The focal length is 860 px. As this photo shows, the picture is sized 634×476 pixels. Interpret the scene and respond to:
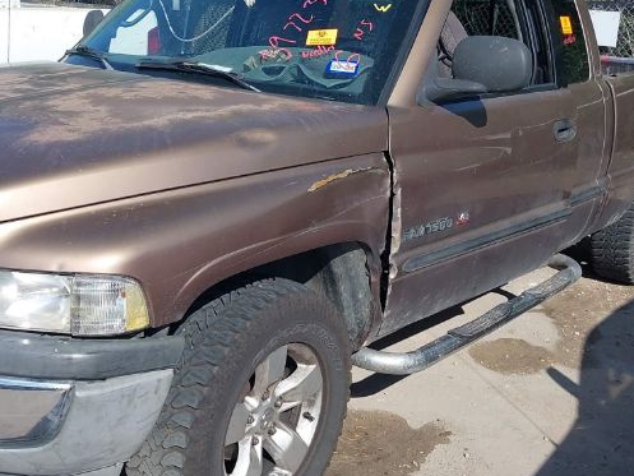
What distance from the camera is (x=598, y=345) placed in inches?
196

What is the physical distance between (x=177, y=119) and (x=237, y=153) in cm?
26

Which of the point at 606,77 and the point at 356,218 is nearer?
the point at 356,218

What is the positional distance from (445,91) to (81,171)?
1.62 m

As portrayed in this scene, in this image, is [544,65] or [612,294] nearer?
[544,65]

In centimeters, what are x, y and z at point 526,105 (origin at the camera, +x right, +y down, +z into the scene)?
(93, -59, 391)

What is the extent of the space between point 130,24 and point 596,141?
2.44 meters

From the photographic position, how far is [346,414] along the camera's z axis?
3.56 metres

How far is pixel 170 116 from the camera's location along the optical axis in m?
2.75

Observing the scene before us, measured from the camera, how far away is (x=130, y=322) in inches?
90.9

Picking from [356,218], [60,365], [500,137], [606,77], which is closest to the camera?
[60,365]

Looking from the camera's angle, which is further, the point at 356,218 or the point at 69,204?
the point at 356,218

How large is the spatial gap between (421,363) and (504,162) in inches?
36.5

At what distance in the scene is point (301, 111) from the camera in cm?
295

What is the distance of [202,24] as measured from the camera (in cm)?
373

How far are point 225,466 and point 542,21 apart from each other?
273 cm

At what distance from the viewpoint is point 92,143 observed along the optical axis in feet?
8.07

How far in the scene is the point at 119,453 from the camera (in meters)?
2.39

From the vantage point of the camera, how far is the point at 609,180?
4.88 metres

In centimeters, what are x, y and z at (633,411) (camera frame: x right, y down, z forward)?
(146, 80, 425)

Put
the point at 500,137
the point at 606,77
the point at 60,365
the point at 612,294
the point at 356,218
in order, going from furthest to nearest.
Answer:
the point at 612,294 > the point at 606,77 > the point at 500,137 > the point at 356,218 > the point at 60,365

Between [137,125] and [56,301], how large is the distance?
0.67m

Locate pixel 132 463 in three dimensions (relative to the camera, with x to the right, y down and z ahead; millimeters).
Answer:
(-560, 680, 2618)
